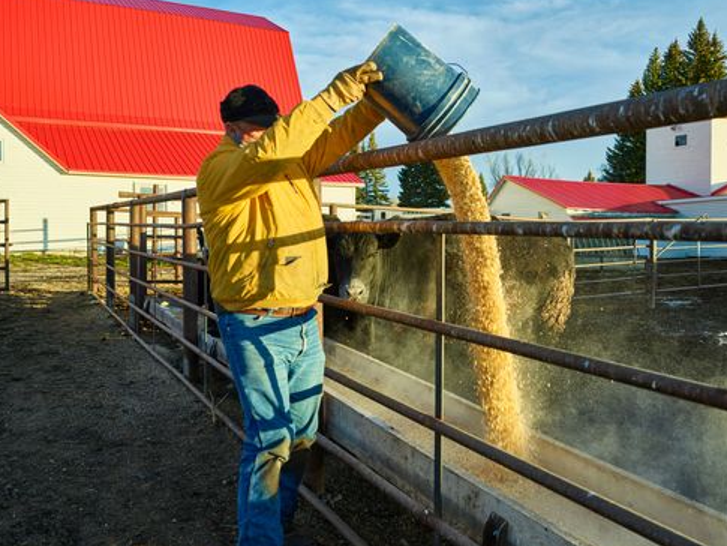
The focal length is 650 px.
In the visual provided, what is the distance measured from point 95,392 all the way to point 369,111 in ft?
11.4

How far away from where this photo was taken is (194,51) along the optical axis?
25129mm

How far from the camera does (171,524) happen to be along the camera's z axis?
8.95ft

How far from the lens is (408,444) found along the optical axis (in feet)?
8.55

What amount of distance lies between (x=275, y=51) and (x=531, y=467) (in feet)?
88.7

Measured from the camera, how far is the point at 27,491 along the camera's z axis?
308 cm

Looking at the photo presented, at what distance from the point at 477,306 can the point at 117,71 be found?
2409cm

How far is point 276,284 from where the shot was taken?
2081 millimetres

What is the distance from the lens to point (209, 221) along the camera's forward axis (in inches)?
84.1

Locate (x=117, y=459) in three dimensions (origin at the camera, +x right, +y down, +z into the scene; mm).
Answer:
(-1274, 967, 3456)

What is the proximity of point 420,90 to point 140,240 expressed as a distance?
519 centimetres

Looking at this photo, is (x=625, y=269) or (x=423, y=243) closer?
(x=423, y=243)

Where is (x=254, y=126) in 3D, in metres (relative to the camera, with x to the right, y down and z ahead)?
(-0.37, -0.49, 2.19)

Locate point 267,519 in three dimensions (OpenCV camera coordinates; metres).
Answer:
(-0.30, 0.77, 2.07)

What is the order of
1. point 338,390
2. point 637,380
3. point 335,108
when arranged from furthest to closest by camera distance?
point 338,390 → point 335,108 → point 637,380

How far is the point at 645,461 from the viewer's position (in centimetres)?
352

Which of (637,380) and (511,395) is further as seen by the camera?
(511,395)

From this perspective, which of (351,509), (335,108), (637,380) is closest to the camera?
(637,380)

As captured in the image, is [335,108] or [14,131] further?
[14,131]

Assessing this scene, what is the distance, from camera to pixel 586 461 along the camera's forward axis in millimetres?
2757

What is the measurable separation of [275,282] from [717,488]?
8.30ft

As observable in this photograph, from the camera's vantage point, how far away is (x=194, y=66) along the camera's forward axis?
81.5ft

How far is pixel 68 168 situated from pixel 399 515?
758 inches
